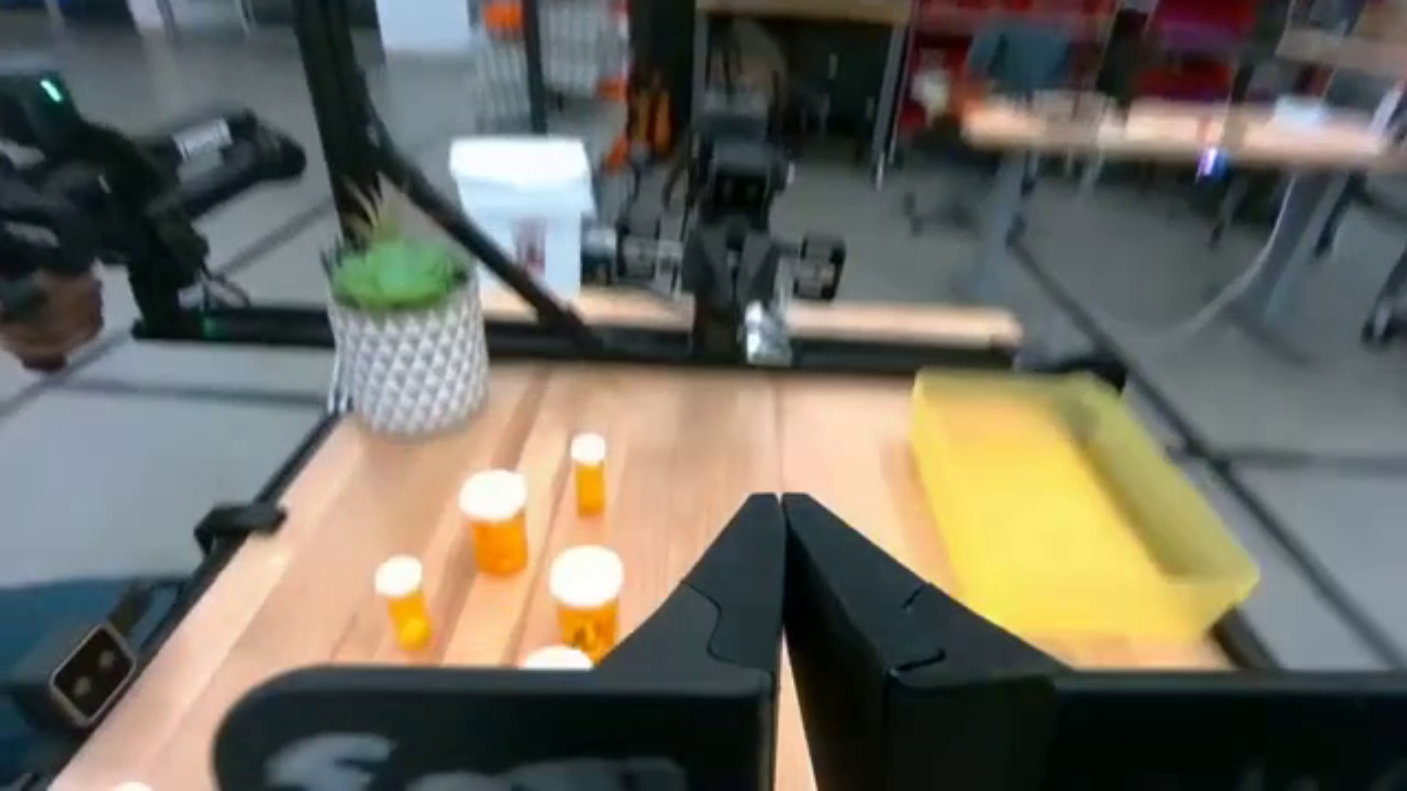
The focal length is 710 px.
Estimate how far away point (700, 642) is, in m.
0.062
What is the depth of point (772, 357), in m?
0.772
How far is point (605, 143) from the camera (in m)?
2.872
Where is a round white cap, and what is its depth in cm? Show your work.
Pixel: (588, 572)
Edges: (550, 576), (623, 576)
Apparent size = 623 - 550 = 73 px
True size: about 4.5 cm
Distance from the camera = focal length * true size / apparent size = 710 * 4.5 / 73 = 43.8 cm
